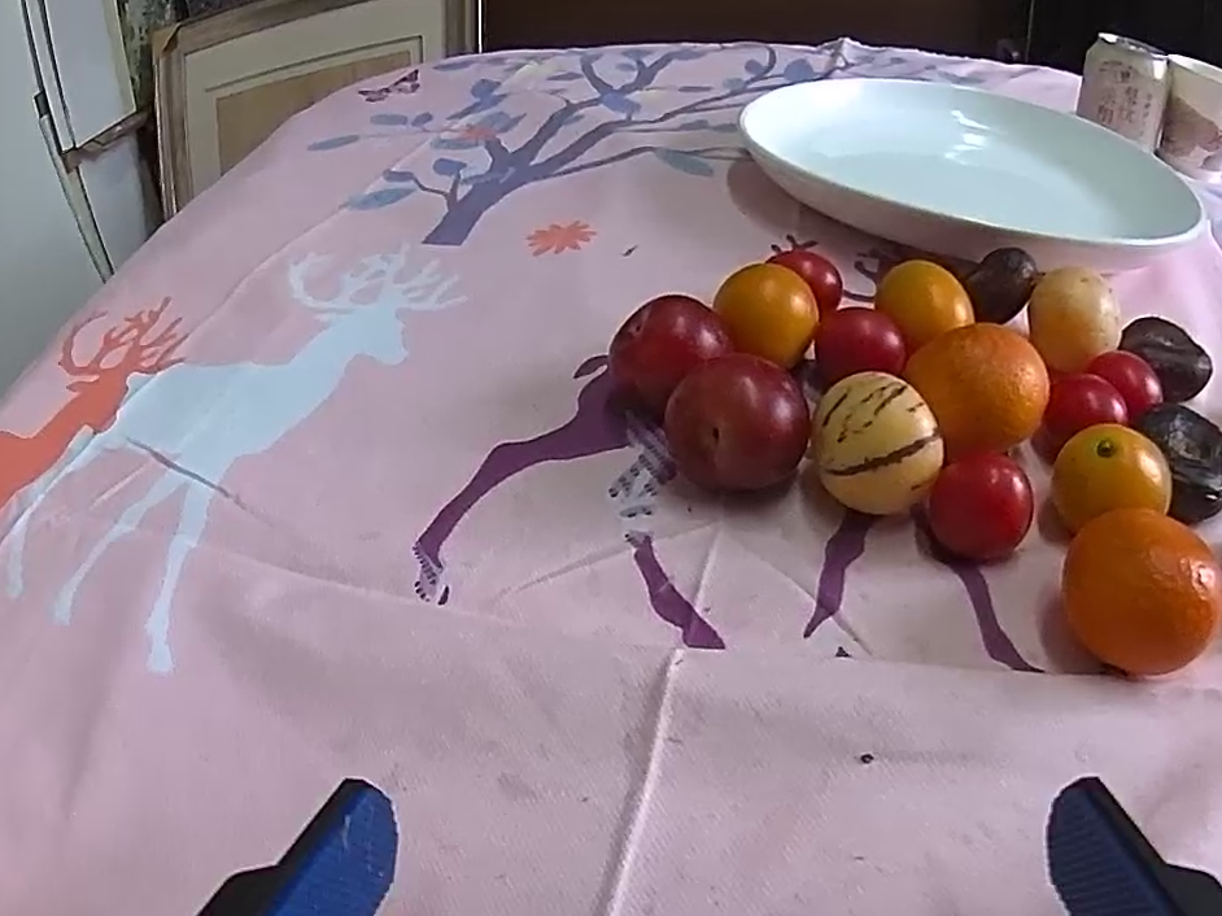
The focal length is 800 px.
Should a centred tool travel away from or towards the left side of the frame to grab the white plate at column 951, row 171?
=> away from
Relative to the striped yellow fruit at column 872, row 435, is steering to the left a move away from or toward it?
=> away from
